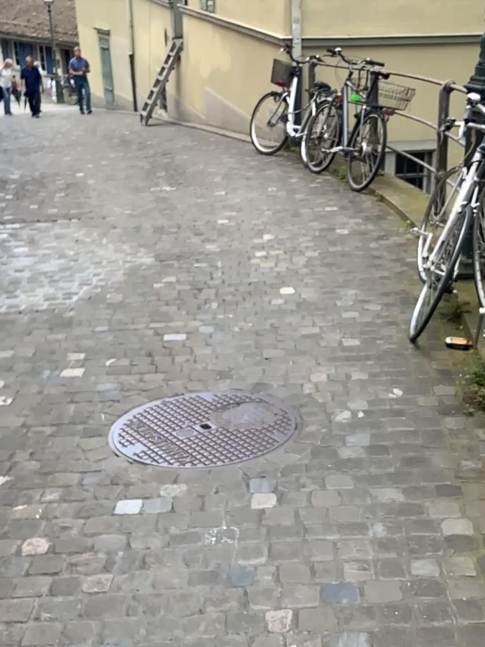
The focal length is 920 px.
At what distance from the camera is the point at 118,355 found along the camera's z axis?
422 centimetres

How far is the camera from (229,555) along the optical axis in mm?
2570

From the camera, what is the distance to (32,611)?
93.6 inches

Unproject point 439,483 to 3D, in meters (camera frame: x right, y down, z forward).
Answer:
(0.63, 0.51, 2.90)

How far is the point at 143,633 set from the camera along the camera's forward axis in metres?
2.27

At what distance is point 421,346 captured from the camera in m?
4.13

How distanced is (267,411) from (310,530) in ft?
2.98

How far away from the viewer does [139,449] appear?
3.27m

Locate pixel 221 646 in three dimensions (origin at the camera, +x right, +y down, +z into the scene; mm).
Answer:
(-52, 773, 2201)

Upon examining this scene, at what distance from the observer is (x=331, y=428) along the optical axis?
11.0ft

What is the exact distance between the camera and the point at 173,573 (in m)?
2.50

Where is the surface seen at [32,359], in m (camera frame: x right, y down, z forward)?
(-0.95, 0.16, 4.22)

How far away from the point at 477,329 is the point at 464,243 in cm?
40

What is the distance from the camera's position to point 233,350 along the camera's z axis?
4206mm
